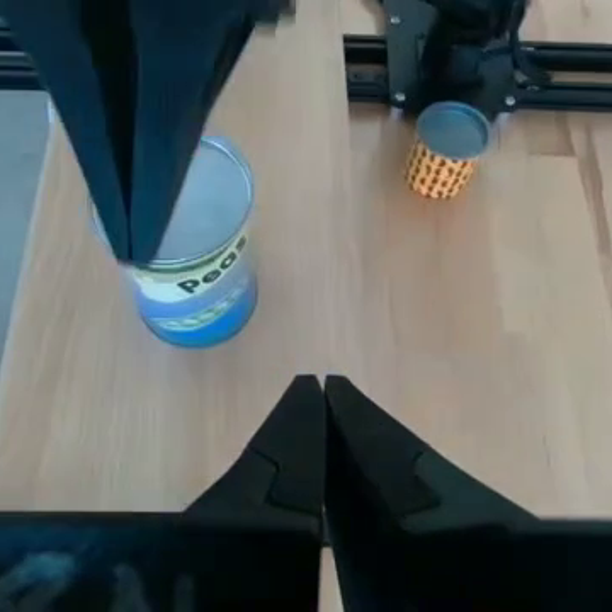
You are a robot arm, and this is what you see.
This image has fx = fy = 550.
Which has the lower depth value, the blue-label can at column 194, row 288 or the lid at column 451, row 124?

blue-label can

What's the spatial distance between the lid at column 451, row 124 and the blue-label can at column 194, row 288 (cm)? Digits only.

34.9

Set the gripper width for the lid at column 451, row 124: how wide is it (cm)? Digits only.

6.4

